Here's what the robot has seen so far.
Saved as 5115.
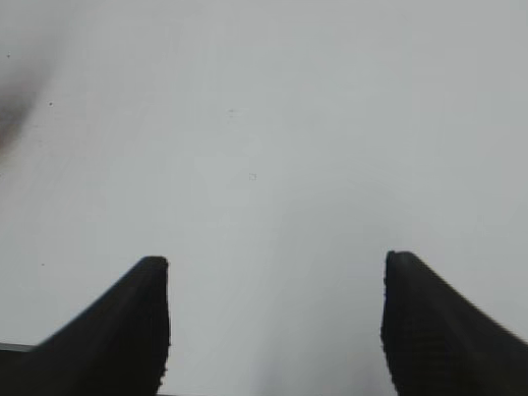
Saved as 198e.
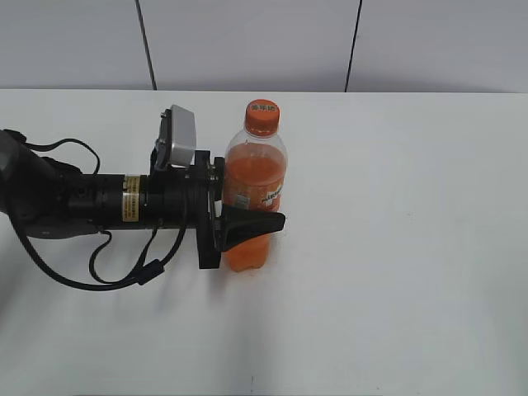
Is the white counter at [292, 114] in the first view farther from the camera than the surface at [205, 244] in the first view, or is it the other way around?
The white counter at [292, 114] in the first view is the farther one.
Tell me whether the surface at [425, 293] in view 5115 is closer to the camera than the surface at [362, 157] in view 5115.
Yes
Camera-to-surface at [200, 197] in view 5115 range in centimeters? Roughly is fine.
Estimated at 43 cm.
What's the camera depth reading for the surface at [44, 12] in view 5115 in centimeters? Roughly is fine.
That's 58 cm.
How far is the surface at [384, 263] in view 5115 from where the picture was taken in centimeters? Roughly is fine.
Around 39 cm.
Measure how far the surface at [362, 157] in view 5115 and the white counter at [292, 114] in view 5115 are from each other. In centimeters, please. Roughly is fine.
roughly 8 cm
